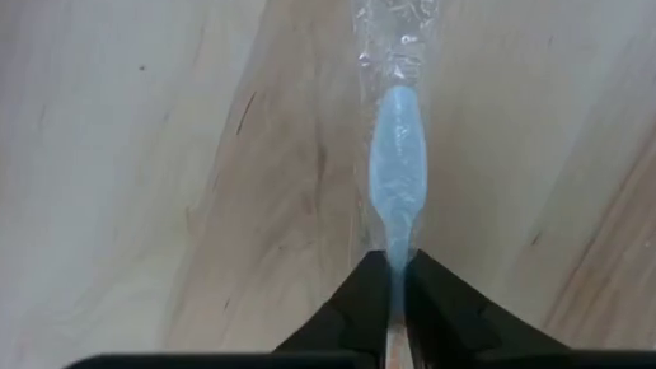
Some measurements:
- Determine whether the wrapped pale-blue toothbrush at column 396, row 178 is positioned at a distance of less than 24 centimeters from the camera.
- Yes
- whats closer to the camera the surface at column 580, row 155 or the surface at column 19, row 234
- The surface at column 580, row 155
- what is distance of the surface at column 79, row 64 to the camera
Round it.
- Around 12 centimeters
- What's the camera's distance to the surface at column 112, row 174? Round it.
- Around 12 centimeters
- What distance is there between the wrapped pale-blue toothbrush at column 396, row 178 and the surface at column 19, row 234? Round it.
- Around 11 centimeters
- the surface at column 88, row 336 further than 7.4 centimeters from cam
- Yes
